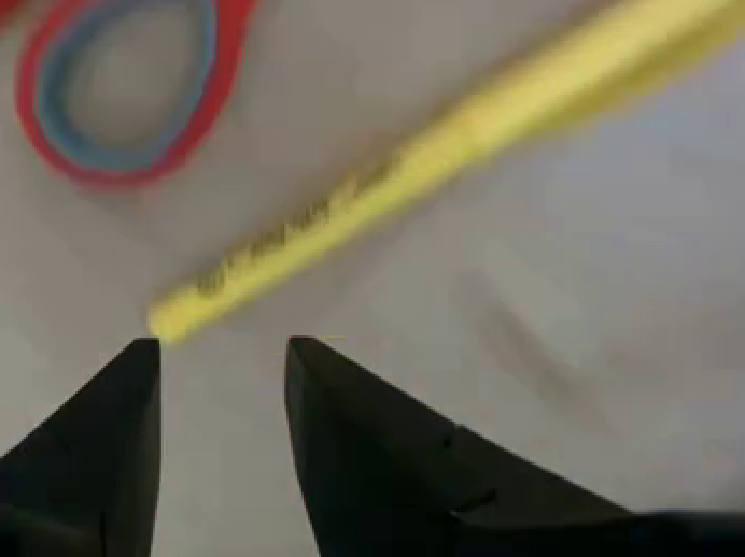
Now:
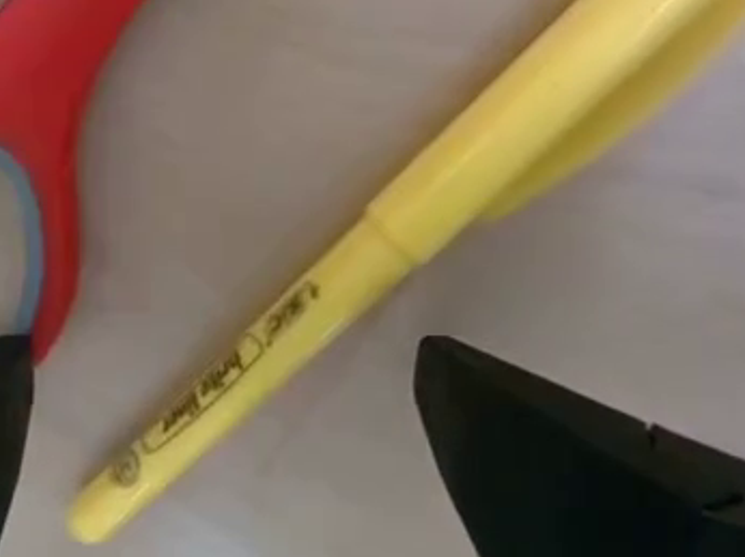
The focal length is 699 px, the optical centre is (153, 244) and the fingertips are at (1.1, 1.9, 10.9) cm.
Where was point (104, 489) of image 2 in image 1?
[186, 296]
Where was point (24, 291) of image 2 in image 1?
[168, 119]
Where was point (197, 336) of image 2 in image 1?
[295, 187]
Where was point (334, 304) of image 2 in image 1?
[411, 175]
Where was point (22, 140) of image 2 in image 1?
out of view
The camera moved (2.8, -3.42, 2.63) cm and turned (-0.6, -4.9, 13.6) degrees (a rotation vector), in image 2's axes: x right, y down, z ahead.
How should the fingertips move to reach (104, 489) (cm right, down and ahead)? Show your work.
Match in image 1: (186, 296)
Lens distortion: small
Without the rotation = (186, 296) rotated by (0.6, 4.9, -13.6) degrees = (256, 273)
Shift in y = 273 - 489 = -216 px
Pixels from centre = 273 - 244 = 29 px
Depth = (focal length * move down - pixels from centre * move ahead) / shift = (699 * (-3.42) - 29 * 2.63) / (-216) = (-2390.58 - 76.27) / (-216) = -2466.85 / (-216) = 11.4 cm
Right of the camera = (x - centre x) * depth / focal length = (104 - 153) * 11.4 / 699 = -0.8 cm
Down from the camera = (y - centre y) * depth / focal length = (489 - 244) * 11.4 / 699 = 4.0 cm
From the fingertips = (right, down, depth) - fingertips = (-0.8, 4.0, 11.4) - (1.1, 1.9, 10.9) = (-1.9, 2.1, 0.5) cm
Would the fingertips close on that exact spot? no
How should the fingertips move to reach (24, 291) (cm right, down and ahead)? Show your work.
Match in image 1: (168, 119)
Lens distortion: small
Without the rotation = (168, 119) rotated by (0.6, 4.9, -13.6) degrees = (197, 104)
Shift in y = 104 - 291 = -187 px
Pixels from centre = 104 - 244 = -140 px
Depth = (focal length * move down - pixels from centre * move ahead) / shift = (699 * (-3.42) - (-140) * 2.63) / (-187) = (-2390.58 - (-368.2)) / (-187) = -2022.38 / (-187) = 10.8 cm
Right of the camera = (x - centre x) * depth / focal length = (24 - 153) * 10.8 / 699 = -2.0 cm
Down from the camera = (y - centre y) * depth / focal length = (291 - 244) * 10.8 / 699 = 0.7 cm
From the fingertips = (right, down, depth) - fingertips = (-2.0, 0.7, 10.8) - (1.1, 1.9, 10.9) = (-3.1, -1.2, -0.1) cm
Would the fingertips close on that exact spot? maybe
